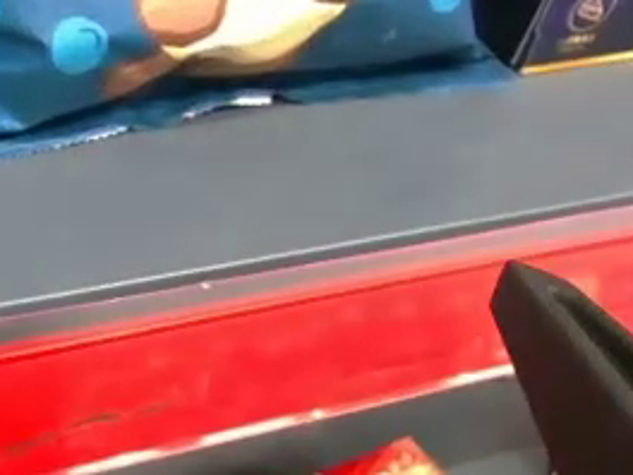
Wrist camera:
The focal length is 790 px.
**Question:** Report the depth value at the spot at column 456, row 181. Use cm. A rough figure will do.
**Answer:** around 25 centimeters

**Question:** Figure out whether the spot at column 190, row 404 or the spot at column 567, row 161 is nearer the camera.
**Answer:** the spot at column 190, row 404

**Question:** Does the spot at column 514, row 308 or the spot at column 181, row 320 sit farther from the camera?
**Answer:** the spot at column 181, row 320

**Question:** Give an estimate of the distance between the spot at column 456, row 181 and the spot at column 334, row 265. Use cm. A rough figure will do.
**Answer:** around 6 centimeters

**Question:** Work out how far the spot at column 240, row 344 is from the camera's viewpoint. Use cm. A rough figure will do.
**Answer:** around 20 centimeters

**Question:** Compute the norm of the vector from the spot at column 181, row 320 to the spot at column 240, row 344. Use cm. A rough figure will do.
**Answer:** around 2 centimeters

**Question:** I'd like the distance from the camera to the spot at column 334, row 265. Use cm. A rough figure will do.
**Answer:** around 21 centimeters

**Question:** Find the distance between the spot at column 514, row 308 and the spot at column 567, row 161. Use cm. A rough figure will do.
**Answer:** around 15 centimeters

